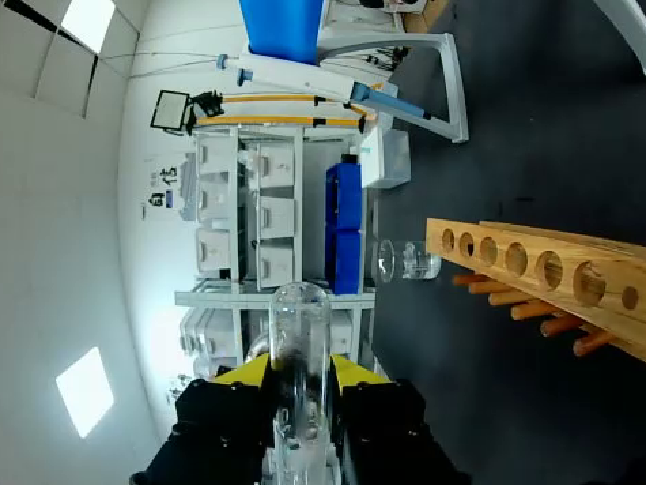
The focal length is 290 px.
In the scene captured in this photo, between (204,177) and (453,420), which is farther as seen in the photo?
(204,177)

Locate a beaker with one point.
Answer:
(401, 260)

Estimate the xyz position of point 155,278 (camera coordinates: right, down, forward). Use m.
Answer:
(-1.521, 0.322, 2.288)

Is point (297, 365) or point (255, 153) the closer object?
point (297, 365)

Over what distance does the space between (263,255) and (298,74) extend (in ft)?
5.213

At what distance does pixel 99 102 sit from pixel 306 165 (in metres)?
1.937

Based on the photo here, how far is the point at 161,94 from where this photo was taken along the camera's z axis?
1.408 meters

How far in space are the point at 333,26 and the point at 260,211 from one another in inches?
76.95

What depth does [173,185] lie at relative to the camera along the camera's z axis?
7.263 ft

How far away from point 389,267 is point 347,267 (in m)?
1.412

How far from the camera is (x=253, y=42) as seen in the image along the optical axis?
0.750 ft

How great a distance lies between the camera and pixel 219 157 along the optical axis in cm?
173.6

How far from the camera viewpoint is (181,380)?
242.2 cm

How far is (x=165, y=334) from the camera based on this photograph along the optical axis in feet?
7.725

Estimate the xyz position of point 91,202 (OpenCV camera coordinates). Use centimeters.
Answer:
(-187.8, -35.2, 177.2)

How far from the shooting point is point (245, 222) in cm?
218.0

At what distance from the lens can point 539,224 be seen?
211 mm

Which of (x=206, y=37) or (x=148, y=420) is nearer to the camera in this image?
(x=206, y=37)
